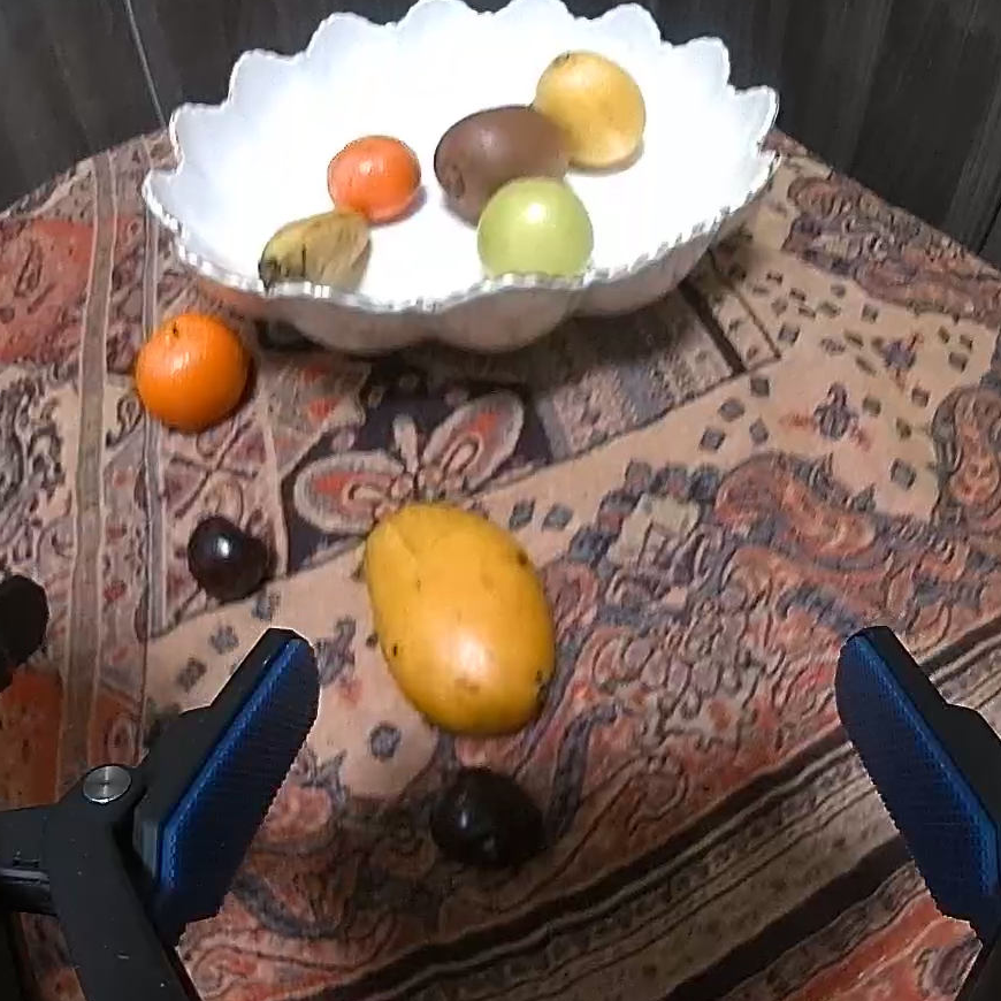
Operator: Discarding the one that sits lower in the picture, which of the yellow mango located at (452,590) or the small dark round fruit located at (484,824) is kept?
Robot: the yellow mango
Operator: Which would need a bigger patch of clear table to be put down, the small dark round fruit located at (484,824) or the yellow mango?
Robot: the yellow mango
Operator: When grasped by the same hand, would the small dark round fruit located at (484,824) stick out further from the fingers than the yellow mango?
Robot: no
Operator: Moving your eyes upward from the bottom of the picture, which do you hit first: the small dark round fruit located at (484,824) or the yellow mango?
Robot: the small dark round fruit
